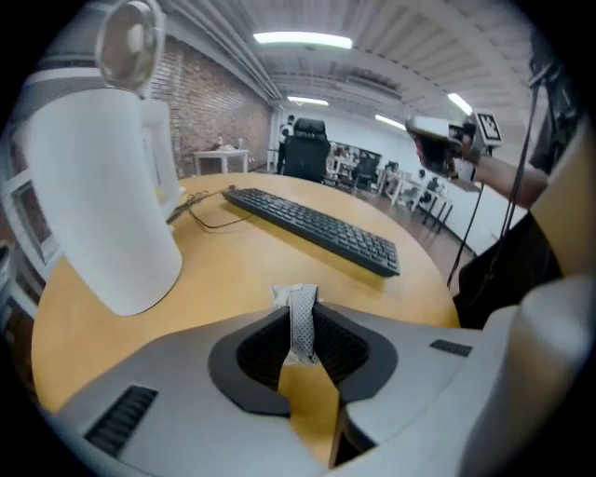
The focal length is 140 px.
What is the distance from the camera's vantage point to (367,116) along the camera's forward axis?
3.766m

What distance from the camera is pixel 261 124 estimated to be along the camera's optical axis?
3.625 metres

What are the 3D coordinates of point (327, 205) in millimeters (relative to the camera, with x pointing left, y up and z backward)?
(-90, 101, -448)

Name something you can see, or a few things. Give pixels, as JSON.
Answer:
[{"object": "tea bag", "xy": [301, 320]}]

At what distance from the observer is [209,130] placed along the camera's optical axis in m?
1.743

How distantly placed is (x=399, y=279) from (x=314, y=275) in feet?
0.520

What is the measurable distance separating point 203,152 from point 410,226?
384.6 cm

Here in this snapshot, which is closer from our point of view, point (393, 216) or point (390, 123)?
point (393, 216)

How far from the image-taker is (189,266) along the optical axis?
16.8 cm

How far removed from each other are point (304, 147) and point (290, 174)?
1.086 ft

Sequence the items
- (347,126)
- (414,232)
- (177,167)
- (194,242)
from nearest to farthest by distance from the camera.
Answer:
1. (194,242)
2. (177,167)
3. (414,232)
4. (347,126)

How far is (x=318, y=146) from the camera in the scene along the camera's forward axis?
1.350 m

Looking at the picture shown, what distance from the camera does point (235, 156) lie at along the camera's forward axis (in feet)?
9.001

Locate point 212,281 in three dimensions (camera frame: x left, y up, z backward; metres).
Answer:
(0.111, -0.059, -0.160)

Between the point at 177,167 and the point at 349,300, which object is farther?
the point at 177,167

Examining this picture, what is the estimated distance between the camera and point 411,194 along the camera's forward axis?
3.276 m

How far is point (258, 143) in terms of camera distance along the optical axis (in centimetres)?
381.6

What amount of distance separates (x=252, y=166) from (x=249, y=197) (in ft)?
13.728
